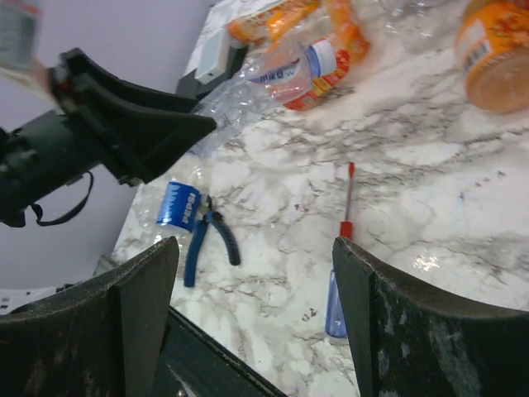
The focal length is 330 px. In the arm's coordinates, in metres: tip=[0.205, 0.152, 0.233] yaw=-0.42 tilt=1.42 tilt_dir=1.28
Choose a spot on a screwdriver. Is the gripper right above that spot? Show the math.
Screwdriver: pixel (335, 322)
Going straight down, the gripper lands at: (420, 307)
Gap right in the picture ≈ -0.080 m
Gap up in the picture ≈ -0.005 m
Picture right, in the arm's axes = (cos(yaw), sin(yaw)) = (cos(-0.42), sin(-0.42)) = (0.913, -0.408)
Picture up, in the arm's axes = (-sin(yaw), cos(yaw)) = (0.408, 0.913)
Move = gap right × picture right + gap up × picture up = -0.080 × (0.913, -0.408) + (-0.005) × (0.408, 0.913) = (-0.075, 0.028) m
Target = tip + move = (0.205, 0.152) + (-0.075, 0.028) = (0.130, 0.180) m
Length of the move = √((-0.075)² + 0.028²) = 0.080 m
Lined up (within 0.02 m)? 0.080 ≥ 0.02, so no
